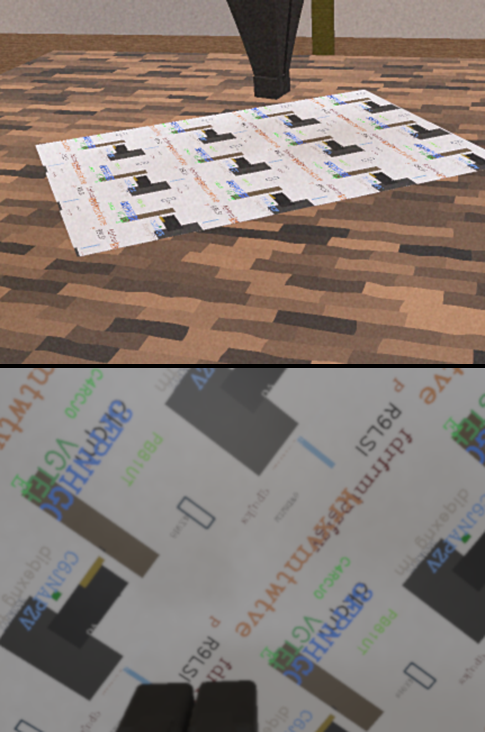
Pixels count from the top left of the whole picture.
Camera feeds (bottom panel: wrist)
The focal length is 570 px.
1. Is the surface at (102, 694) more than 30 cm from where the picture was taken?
no
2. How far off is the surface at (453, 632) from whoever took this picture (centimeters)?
around 14.6 cm
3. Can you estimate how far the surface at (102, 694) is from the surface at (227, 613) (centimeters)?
around 4.0 cm
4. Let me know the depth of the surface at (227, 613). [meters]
around 0.146 m
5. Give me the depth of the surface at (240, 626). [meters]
around 0.146 m
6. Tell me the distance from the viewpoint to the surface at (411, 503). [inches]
around 5.5 in
